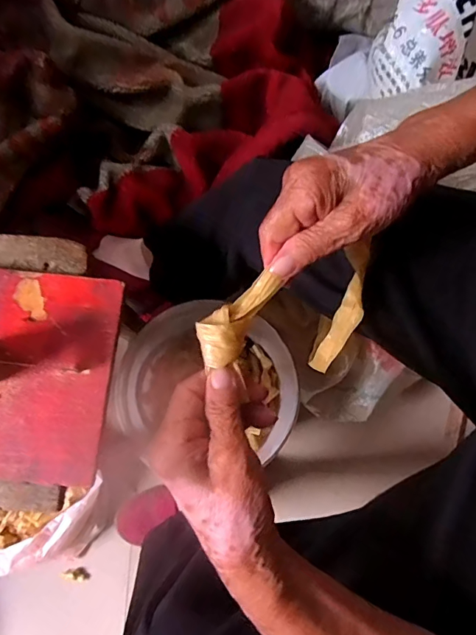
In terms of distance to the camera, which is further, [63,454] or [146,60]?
[146,60]

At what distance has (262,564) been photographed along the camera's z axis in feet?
0.818

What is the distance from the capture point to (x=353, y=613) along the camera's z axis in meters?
0.267

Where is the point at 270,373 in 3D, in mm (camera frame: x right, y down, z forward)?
(51, 88, 715)

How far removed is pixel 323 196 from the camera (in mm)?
259

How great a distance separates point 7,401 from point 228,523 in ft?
0.726

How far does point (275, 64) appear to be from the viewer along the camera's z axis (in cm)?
76.4

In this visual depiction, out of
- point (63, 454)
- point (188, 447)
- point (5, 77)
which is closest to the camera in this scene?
point (188, 447)

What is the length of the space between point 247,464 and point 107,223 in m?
0.577

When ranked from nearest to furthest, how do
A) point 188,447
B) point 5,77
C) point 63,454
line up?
point 188,447, point 63,454, point 5,77

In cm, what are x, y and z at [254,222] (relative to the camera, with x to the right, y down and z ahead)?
(1.5, -8.6, 40.7)

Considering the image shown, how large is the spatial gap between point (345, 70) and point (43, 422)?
71.6cm

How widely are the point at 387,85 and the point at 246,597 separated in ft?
2.007

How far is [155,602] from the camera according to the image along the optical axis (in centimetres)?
32.3

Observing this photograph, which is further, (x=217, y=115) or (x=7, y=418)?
(x=217, y=115)

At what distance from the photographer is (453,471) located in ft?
1.212

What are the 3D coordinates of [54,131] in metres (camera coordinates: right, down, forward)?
(-0.293, -0.296, 0.716)

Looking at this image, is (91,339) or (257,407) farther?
(91,339)

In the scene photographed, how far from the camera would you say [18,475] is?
13.83 inches

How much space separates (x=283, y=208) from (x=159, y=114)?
0.608 meters

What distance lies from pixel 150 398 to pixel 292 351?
9.14 inches

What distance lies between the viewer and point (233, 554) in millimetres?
246

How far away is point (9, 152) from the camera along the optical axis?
0.694 m
